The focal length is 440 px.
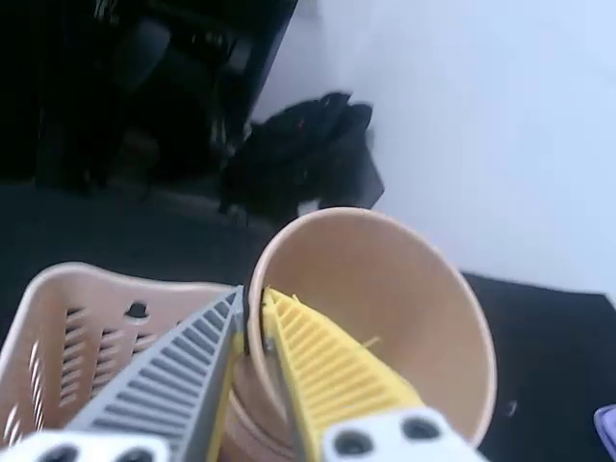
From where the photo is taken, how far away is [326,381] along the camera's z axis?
0.092 metres

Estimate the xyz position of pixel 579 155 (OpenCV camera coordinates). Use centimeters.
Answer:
(35.3, -8.7, 54.9)

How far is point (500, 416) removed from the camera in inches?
16.32

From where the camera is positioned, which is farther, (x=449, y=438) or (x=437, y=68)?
(x=437, y=68)

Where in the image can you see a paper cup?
[385, 290]

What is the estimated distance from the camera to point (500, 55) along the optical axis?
0.670 metres

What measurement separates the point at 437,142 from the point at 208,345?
2.412 feet

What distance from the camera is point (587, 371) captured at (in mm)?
452

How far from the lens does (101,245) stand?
386mm

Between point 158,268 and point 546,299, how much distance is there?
1.437 ft

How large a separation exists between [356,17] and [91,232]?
750 mm

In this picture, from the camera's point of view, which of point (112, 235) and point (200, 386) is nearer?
point (200, 386)

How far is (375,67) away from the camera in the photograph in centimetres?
92.7

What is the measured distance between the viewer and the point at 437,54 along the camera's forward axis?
30.76 inches

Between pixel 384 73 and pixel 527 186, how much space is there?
1.360ft

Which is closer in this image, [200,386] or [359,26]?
[200,386]

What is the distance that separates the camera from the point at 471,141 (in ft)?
2.300

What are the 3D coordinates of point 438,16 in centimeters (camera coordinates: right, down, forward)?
(25.0, -37.0, 78.3)
